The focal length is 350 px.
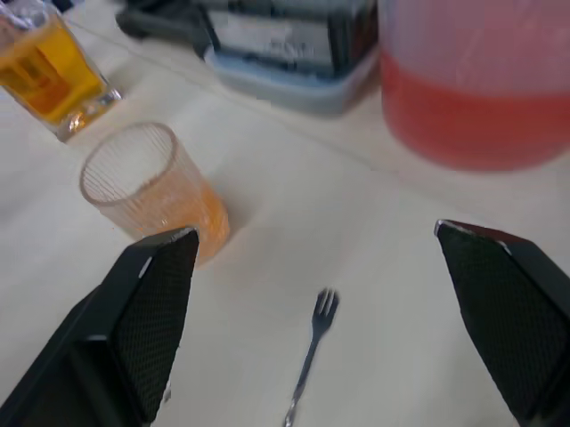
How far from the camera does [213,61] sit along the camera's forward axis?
1.205 ft

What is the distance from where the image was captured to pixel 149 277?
2.69 inches

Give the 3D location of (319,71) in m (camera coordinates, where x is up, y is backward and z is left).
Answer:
(0.127, -0.315, -0.030)

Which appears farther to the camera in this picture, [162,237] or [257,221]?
[257,221]

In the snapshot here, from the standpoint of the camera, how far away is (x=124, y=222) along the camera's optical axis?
21.6 cm

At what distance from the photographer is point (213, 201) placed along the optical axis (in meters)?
0.270

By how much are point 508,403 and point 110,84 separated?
477 millimetres

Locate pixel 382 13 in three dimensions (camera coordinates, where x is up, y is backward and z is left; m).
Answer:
(0.133, -0.232, -0.065)

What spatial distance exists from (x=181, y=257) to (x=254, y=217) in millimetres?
201

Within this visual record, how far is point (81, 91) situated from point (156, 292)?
409mm

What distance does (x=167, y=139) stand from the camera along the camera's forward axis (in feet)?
0.759

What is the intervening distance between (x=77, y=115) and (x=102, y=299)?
1.359ft

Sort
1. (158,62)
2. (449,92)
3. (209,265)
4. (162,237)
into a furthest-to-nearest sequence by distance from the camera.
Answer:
(158,62), (209,265), (449,92), (162,237)

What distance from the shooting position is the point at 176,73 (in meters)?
0.427

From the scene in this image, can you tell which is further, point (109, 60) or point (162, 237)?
point (109, 60)

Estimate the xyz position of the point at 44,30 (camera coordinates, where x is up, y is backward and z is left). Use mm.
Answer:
(179, -338, 239)

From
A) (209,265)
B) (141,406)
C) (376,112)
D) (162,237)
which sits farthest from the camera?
(376,112)

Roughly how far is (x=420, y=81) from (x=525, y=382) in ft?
0.674

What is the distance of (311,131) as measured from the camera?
0.328 meters

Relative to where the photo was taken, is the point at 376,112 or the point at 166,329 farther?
the point at 376,112

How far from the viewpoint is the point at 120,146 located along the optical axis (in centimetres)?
24.1

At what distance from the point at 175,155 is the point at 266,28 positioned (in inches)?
6.68

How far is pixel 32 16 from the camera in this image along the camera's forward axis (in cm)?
33.7
